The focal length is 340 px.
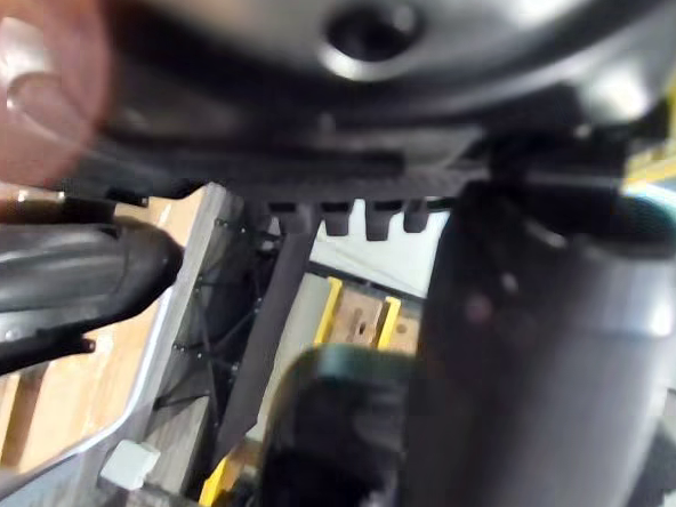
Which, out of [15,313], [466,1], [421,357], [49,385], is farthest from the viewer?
[49,385]

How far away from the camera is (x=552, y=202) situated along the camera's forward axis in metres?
0.045

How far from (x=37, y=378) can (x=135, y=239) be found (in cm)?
18.1

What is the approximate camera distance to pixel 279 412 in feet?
0.326

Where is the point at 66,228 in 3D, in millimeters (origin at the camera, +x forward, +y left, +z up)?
(326, 250, 22)

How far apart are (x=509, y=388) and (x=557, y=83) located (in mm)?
41

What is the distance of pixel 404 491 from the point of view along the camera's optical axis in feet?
0.217

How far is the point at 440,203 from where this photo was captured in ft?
0.298

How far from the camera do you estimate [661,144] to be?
0.166ft

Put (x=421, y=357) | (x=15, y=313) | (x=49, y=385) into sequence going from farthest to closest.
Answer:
(x=49, y=385)
(x=15, y=313)
(x=421, y=357)

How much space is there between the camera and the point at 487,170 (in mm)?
57

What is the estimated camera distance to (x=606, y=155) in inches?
1.85

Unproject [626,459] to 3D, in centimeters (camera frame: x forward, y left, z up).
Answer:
(4.5, -4.0, -2.9)

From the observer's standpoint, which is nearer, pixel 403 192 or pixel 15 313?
pixel 403 192

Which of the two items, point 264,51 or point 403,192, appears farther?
point 403,192

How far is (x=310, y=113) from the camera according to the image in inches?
1.96

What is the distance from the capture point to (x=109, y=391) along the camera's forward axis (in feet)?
1.626

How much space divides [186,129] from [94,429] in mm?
599

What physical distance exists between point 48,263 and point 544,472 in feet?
1.274

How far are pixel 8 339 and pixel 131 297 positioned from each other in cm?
14.2

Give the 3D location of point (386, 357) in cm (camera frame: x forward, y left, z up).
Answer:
(10.0, -1.5, -3.1)

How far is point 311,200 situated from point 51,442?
1.744 feet

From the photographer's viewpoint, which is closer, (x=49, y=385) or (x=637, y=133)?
(x=637, y=133)
